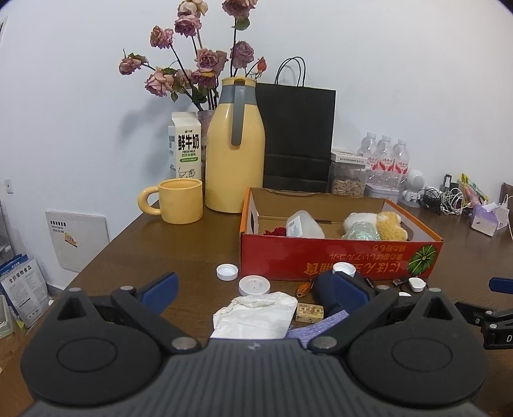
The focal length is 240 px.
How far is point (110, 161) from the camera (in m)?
0.76
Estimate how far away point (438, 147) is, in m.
0.69
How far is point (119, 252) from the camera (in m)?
0.35
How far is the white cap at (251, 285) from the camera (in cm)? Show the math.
Actual span ≈ 4.0 cm
Edge pixels: (238, 286), (270, 284)
Span in the image = √((270 − 238)² + (286 − 284)²) = 32 px
Depth = focal length × actual span / span in the image = 240 × 4.0 / 32 = 30.0 cm
